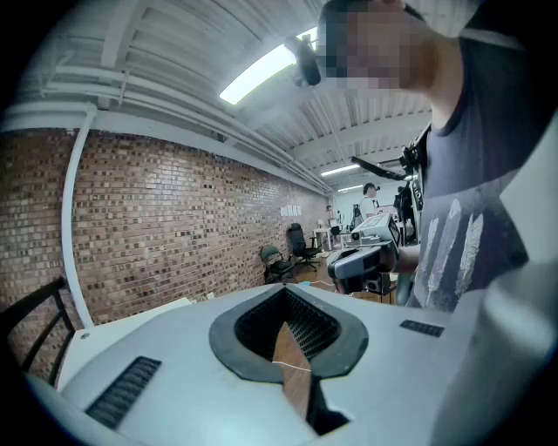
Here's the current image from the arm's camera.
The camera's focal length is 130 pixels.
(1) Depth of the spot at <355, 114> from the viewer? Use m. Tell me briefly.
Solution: 1.58m or so.
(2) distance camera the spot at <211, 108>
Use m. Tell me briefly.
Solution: Estimated at 1.03m.
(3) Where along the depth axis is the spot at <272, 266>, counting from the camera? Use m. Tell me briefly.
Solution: Estimated at 2.04m.
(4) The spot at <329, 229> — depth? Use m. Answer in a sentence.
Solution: Its depth is about 3.82m.
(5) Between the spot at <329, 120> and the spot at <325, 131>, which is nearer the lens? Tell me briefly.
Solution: The spot at <329, 120>, it seems.
